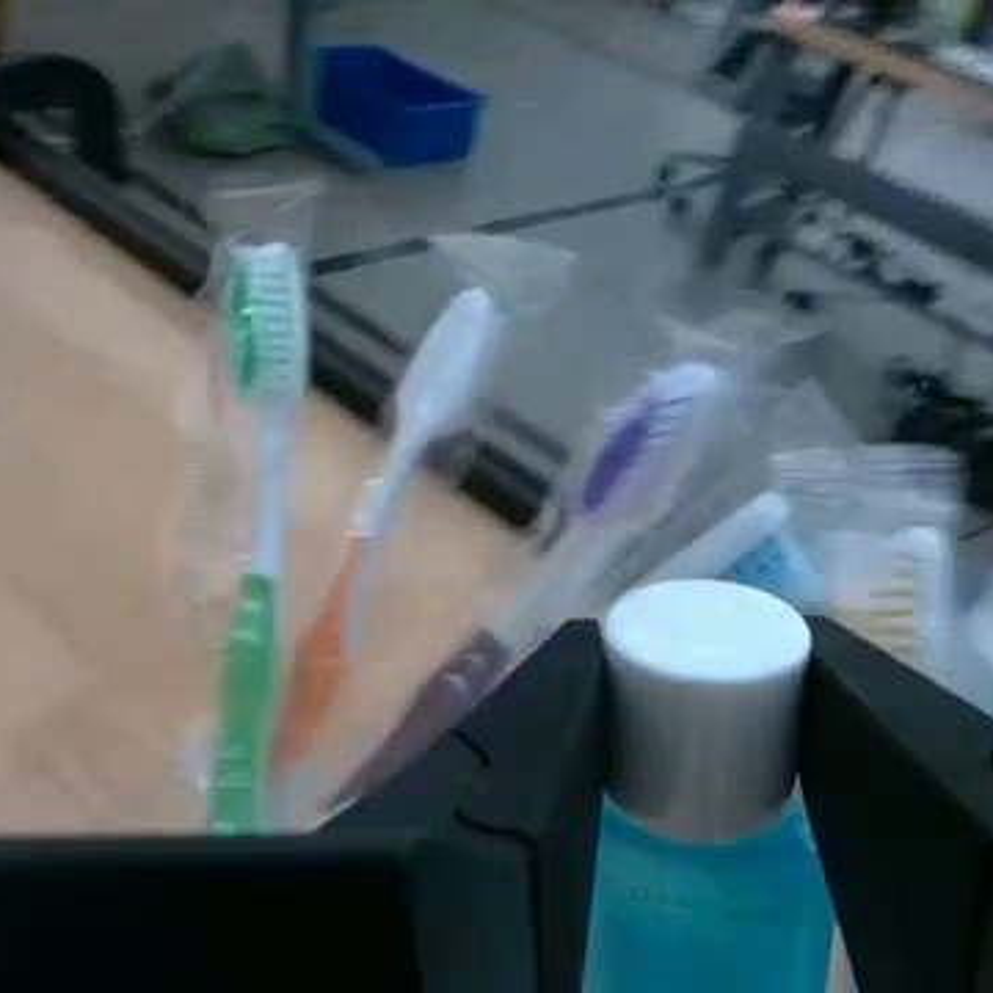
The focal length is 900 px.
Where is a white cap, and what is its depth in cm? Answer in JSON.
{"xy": [704, 638], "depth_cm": 9.6}
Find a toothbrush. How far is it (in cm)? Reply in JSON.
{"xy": [268, 313], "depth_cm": 17.3}
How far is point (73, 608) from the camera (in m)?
0.292
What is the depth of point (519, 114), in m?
3.702
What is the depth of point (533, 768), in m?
0.068
